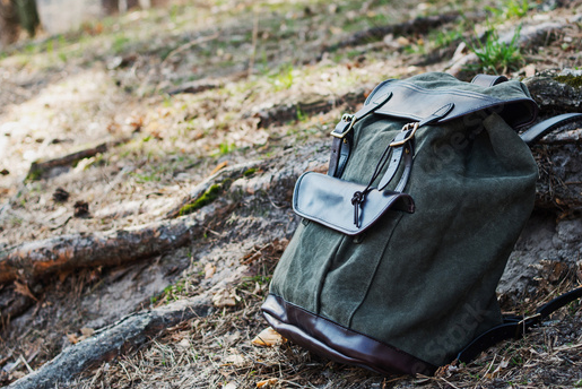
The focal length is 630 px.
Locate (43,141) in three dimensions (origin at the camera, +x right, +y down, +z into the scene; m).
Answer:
(-1.81, -0.39, 4.73)

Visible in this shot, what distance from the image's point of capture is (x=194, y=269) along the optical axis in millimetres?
2958

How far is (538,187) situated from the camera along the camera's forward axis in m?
2.34

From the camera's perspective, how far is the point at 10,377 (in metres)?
2.87

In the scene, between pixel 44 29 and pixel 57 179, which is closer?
pixel 57 179

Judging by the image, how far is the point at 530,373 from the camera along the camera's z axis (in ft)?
5.83

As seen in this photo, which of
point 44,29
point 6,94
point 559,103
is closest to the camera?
point 559,103

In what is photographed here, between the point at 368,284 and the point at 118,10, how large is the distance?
11.2 metres

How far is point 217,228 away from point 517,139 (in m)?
1.60

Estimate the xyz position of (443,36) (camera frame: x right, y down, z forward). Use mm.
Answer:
(966, -996, 3857)

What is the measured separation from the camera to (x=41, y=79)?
20.4 ft

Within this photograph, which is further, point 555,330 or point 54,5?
point 54,5

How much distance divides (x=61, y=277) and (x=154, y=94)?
206 centimetres

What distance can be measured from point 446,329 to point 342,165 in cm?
66

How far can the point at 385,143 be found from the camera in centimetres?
205

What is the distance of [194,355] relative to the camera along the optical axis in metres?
2.46

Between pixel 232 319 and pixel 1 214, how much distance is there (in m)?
1.93

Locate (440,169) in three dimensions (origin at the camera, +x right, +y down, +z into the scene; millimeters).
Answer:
(460, -79, 1891)

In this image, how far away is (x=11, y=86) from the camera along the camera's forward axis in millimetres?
6250

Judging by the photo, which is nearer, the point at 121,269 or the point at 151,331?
the point at 151,331

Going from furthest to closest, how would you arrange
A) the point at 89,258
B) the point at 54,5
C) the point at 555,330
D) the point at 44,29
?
the point at 54,5, the point at 44,29, the point at 89,258, the point at 555,330

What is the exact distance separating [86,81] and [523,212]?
15.0 ft

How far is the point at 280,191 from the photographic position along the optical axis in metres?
2.95
